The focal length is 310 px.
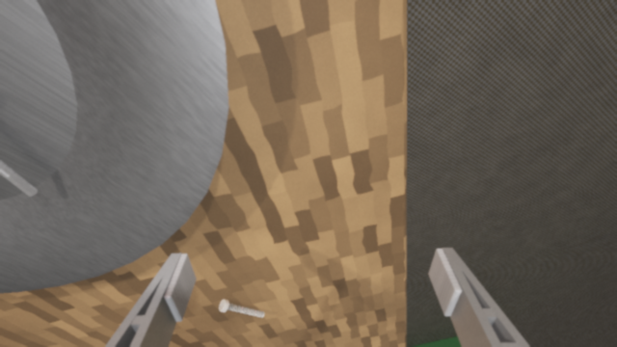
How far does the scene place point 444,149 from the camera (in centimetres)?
103.7

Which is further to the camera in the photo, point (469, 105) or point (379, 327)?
point (469, 105)

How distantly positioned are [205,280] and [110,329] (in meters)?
0.086

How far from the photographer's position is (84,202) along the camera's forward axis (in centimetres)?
12.3

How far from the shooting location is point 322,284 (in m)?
0.209

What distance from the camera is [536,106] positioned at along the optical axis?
0.969 meters

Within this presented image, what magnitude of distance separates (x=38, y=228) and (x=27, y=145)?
1.60 inches

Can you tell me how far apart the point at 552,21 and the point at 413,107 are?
0.393 m

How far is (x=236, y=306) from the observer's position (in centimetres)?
20.5

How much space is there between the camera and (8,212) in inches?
4.93

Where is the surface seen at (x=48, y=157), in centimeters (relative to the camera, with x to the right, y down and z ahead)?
(-9.5, -0.6, 11.3)

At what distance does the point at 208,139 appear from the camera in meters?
0.106

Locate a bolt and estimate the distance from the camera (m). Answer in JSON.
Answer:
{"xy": [239, 308], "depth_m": 0.206}

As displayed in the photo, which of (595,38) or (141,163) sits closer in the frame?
(141,163)

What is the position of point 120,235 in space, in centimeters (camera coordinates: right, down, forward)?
(-8.1, 2.7, 13.3)

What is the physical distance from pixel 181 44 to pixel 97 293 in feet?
0.547

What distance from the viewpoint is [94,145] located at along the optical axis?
11.0 centimetres

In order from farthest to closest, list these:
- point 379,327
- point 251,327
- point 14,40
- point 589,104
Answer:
point 589,104
point 379,327
point 251,327
point 14,40
